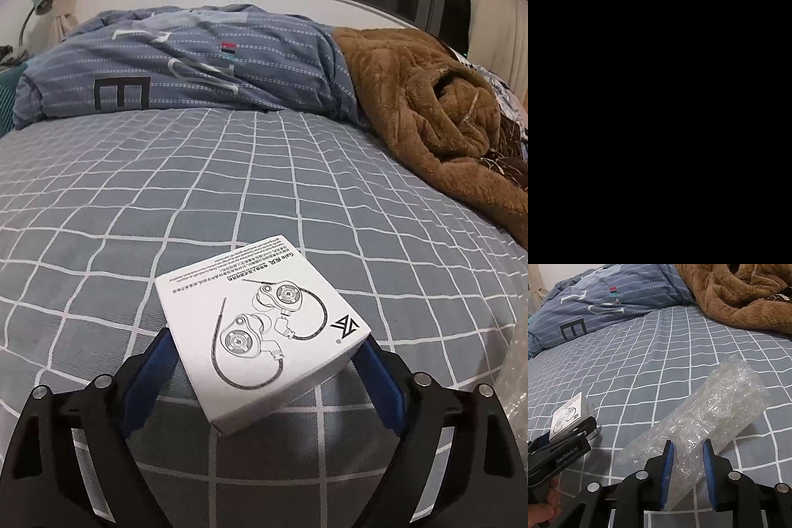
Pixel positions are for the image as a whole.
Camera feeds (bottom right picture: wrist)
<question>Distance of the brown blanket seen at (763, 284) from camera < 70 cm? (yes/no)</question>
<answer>Yes</answer>
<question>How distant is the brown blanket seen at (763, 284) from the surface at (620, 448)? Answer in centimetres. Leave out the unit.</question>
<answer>52.2</answer>
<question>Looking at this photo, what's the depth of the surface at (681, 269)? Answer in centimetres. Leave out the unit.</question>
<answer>44.5</answer>
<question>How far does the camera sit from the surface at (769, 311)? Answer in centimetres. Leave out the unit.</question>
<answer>27.0</answer>
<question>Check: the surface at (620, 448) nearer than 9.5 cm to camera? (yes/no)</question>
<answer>No</answer>
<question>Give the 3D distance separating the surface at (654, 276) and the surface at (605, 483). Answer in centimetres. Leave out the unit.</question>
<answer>65.5</answer>
